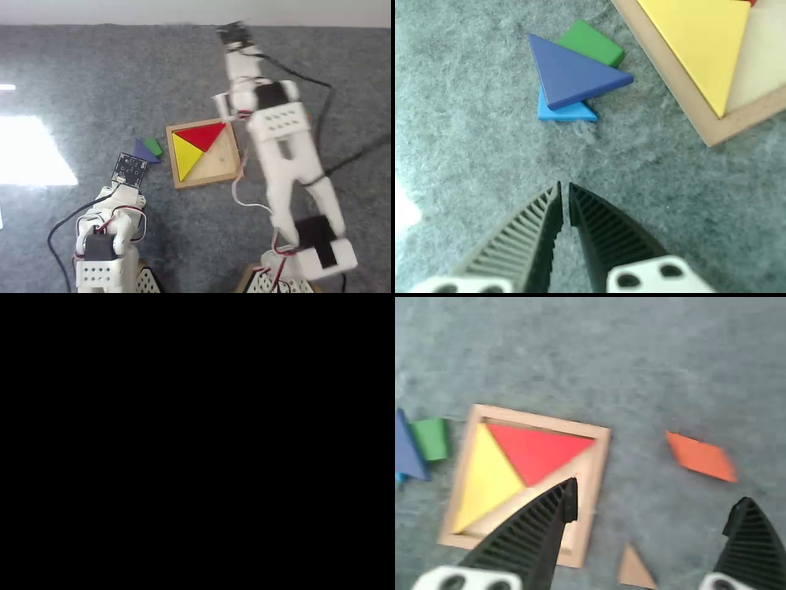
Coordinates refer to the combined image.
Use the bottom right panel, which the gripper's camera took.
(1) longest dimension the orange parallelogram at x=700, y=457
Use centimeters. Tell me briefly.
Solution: Maybe 6.2 cm.
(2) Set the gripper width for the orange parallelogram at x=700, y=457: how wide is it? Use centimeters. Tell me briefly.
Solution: Close to 2.9 cm.
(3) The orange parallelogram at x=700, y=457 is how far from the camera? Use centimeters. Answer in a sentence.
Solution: I'd estimate 24.7 cm.
